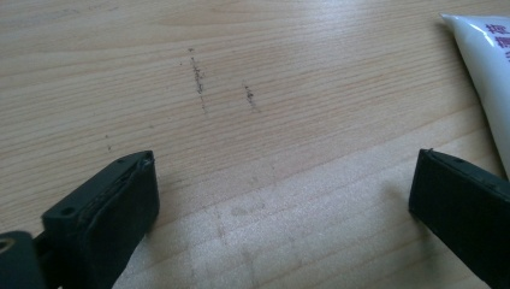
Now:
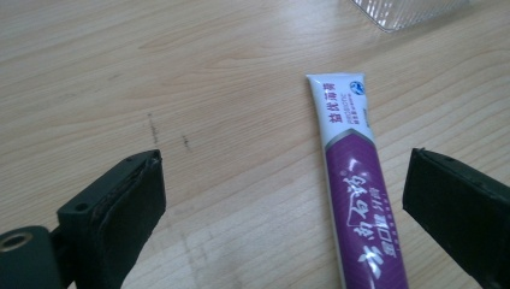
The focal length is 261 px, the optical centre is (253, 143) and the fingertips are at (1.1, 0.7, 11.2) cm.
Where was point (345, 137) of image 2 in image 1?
out of view
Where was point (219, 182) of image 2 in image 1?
[309, 165]
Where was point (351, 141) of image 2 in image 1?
out of view
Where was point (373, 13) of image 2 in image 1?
out of view
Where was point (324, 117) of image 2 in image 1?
[500, 72]
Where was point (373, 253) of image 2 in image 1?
out of view
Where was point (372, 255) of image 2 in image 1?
out of view
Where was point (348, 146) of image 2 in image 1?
out of view
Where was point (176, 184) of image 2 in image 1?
[234, 162]
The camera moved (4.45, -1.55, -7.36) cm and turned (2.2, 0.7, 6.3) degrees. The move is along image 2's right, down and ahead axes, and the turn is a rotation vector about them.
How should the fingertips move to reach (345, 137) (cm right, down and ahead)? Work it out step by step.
Same point in image 1: out of view, so can't triangulate
Depth by eye ≈ 16.5 cm
Right of the camera = (x - centre x) * depth / focal length = (345 - 253) * 16.5 / 261 = 5.8 cm
Down from the camera = (y - centre y) * depth / focal length = (137 - 143) * 16.5 / 261 = -0.4 cm
From the fingertips = (right, down, depth) - fingertips = (5.8, -0.4, 16.5) - (1.1, 0.7, 11.2) = (4.7, -1.1, 5.3) cm
Would closing now pinch that exact spot? no
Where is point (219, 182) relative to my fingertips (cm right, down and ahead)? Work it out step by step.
Same point in image 1: (309, 165)
Lens distortion: small
Corrected for the turn = (309, 165) rotated by (-2.2, -0.7, -6.3) degrees = (308, 169)
Disparity in x = 308 - 219 = 89 px
Pixels from centre = 308 - 253 = 55 px
Depth = (focal length * move right - pixels from centre * move ahead) / disparity = (261 * 4.45 - 55 * (-7.36)) / 89 = (1161.45 - (-404.8)) / 89 = 1566.25 / 89 = 17.6 cm
Right of the camera = (x - centre x) * depth / focal length = (219 - 253) * 17.6 / 261 = -2.3 cm
Down from the camera = (y - centre y) * depth / focal length = (182 - 143) * 17.6 / 261 = 2.6 cm
From the fingertips = (right, down, depth) - fingertips = (-2.3, 2.6, 17.6) - (1.1, 0.7, 11.2) = (-3.4, 1.9, 6.4) cm
Would closing now pinch that exact spot? no
